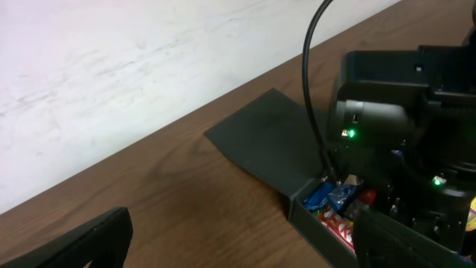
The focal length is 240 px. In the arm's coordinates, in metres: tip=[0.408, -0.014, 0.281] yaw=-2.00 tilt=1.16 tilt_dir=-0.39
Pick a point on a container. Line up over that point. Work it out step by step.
Container: pixel (306, 214)
Going straight down, the gripper lands: below the image
Gap right in the image ≈ 0.068 m
Gap up in the image ≈ 0.088 m
Image right, in the arm's axes = (cos(yaw), sin(yaw)) = (cos(-2.00), sin(-2.00)) = (-0.416, -0.909)
Image up, in the arm's axes = (-sin(yaw), cos(yaw)) = (0.909, -0.416)
Move = gap right × image right + gap up × image up = 0.068 × (-0.416, -0.909) + 0.088 × (0.909, -0.416) = (0.052, -0.098) m
New position = tip + move = (0.408, -0.014) + (0.052, -0.098) = (0.460, -0.112) m
Distance to move = √(0.052² + (-0.098)²) = 0.111 m
Lined up already (within 0.02 m)? 0.111 ≥ 0.02, so no
